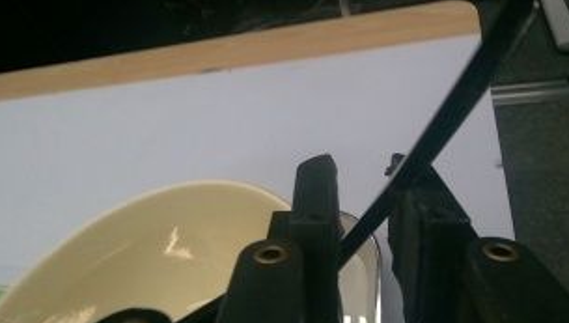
measured depth of the spot at [346, 105] ... 27.0 cm
more distant of the spot at [349, 200] / the spot at [150, 60] ... the spot at [150, 60]
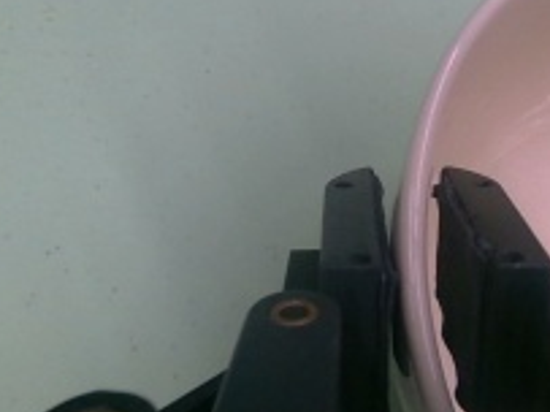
measured depth of the spot at [112, 285] ... 13.0 cm
more distant of the spot at [33, 237] / the spot at [486, 394] ... the spot at [33, 237]
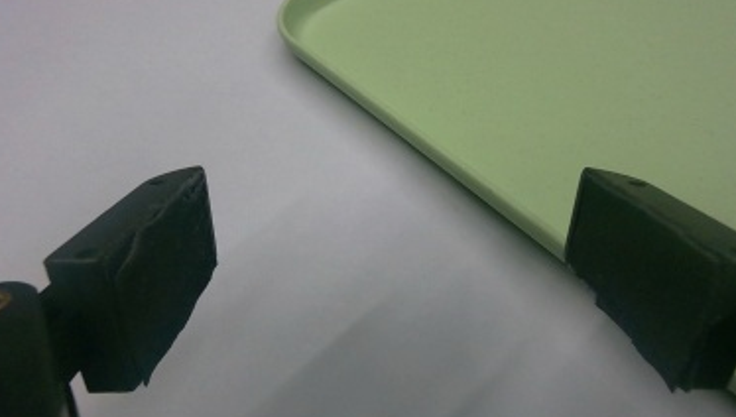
measured depth of the spot at [311, 124] ... 17.9 cm
more distant of the spot at [463, 205] / the spot at [87, 366] ... the spot at [463, 205]
